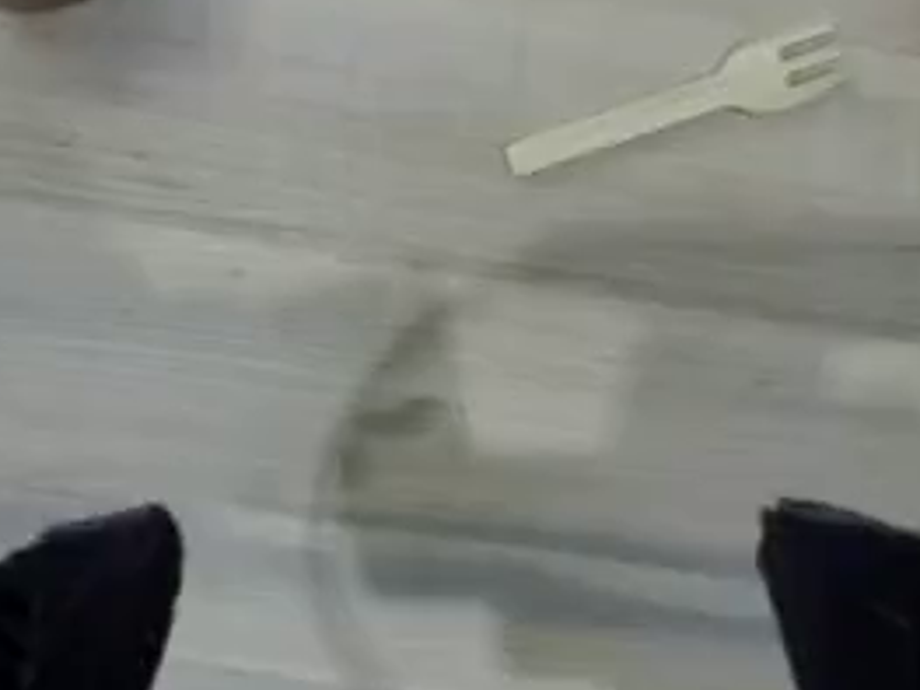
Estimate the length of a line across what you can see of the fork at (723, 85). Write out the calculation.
True span ≈ 10.0 cm
Edges: (536, 133), (838, 57)
Span in the image = √((838 - 536)² + (133 - 57)²) = 311 px
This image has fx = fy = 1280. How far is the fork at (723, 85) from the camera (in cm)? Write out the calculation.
Depth = focal length × true span / span in the image = 1280 × 10.0 / 311 = 41.2 cm
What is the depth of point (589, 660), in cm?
43.8
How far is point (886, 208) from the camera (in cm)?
42.0
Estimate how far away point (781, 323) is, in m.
0.42
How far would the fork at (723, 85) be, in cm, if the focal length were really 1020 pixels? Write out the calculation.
Depth = focal length × true span / span in the image = 1020 × 10.0 / 311 = 32.8 cm
